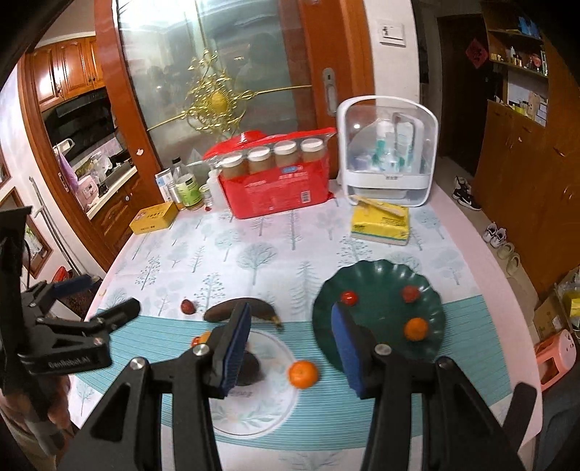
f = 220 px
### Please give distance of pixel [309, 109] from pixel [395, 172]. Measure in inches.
My estimate is 13.3 inches.

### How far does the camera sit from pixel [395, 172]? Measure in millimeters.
Close to 484 millimeters.

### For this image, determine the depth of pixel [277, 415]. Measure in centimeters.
The camera is 26.5 centimeters from pixel [277, 415].

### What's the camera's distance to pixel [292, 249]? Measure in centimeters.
Around 50.8 centimeters.

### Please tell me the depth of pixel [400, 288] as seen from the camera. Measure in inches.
About 14.9 inches.

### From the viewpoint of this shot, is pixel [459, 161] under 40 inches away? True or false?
False.

